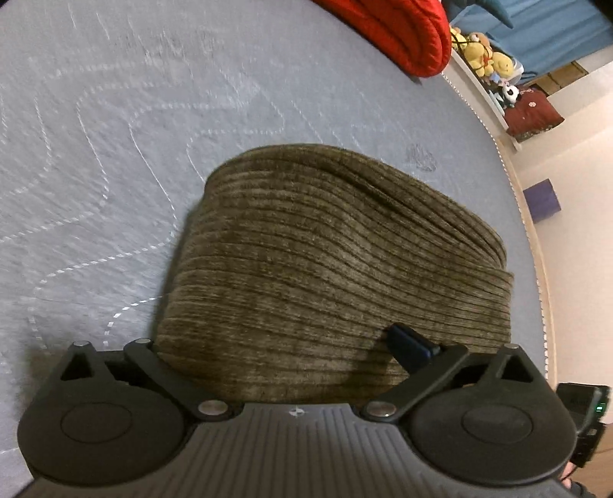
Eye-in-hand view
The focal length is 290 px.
Which of these is closer to the viewer: point <479, 149> or point <240, 70>?
point <240, 70>
how far between point <479, 149> and point <183, 194>
Roughly is fine.
about 1102 mm
Estimate the true distance between point <448, 148> and point <79, 171>. Roughly is fine.
about 757 mm
What's the as-the-crow-flies distance from point <240, 70> to point <506, 194>? Roughly is fine.
about 1169 mm
